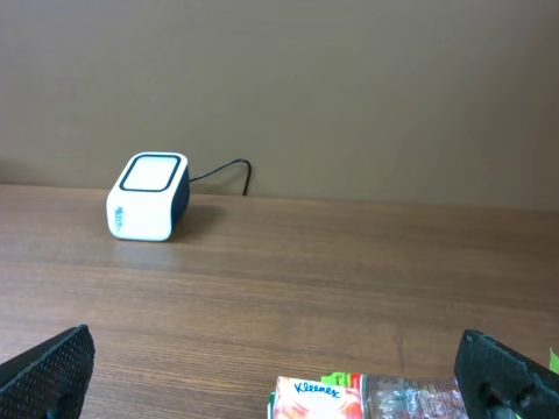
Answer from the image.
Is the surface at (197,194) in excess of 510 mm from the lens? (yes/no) Yes.
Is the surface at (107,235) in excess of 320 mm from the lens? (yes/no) Yes.
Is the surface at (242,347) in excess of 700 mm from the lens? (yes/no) No.
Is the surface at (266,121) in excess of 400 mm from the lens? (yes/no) Yes.
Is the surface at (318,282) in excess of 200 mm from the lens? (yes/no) Yes.
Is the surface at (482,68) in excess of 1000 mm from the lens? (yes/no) No.
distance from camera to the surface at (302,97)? I'd estimate 573 mm.
